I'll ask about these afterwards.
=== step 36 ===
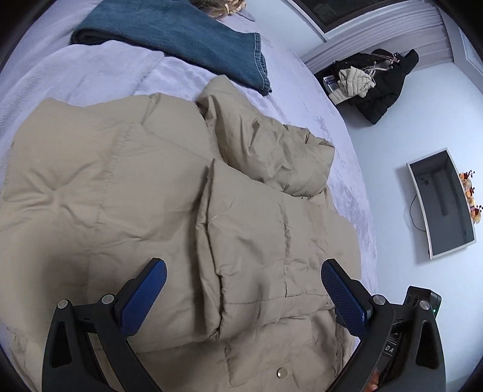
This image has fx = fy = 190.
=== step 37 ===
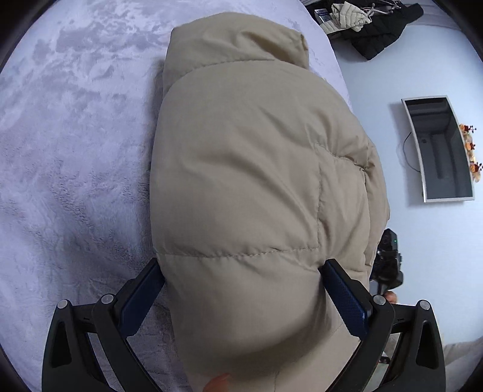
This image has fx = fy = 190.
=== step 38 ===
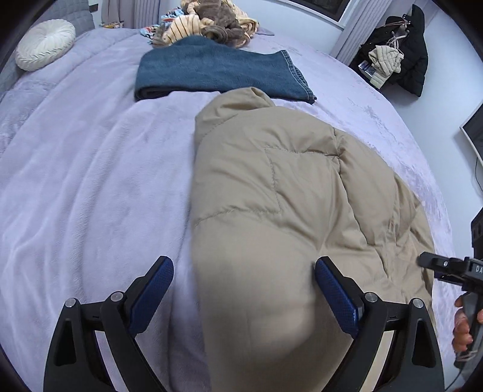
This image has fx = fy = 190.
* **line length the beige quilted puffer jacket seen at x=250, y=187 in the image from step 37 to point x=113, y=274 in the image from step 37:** 10.8 centimetres
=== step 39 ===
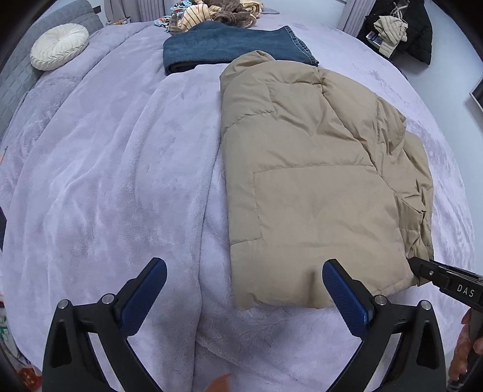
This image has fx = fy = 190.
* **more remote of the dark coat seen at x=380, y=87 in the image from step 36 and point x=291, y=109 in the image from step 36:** The dark coat seen at x=380, y=87 in the image from step 36
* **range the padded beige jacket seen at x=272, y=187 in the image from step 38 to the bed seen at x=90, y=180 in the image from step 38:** 21.7 centimetres
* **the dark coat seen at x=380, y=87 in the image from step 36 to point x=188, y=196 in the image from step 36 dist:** 186.5 centimetres
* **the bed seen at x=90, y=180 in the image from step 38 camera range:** 17.5 centimetres
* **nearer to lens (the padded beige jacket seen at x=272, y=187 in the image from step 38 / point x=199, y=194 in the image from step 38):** The padded beige jacket seen at x=272, y=187 in the image from step 38
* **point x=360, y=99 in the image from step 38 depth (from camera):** 59.5 centimetres
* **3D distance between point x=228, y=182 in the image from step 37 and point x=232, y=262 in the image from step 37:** 4.0 centimetres
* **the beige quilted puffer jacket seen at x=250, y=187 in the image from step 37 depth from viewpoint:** 9.6 centimetres
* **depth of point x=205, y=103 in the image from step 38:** 30.4 centimetres
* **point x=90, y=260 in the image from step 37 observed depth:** 8.8 centimetres
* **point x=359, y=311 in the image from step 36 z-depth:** 5.9 centimetres
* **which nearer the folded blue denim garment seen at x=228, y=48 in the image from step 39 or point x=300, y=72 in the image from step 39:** Point x=300, y=72 in the image from step 39
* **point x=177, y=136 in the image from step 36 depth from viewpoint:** 15.6 centimetres
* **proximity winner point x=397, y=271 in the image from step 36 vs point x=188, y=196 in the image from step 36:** Point x=188, y=196 in the image from step 36
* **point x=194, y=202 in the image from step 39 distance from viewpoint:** 23.0 centimetres
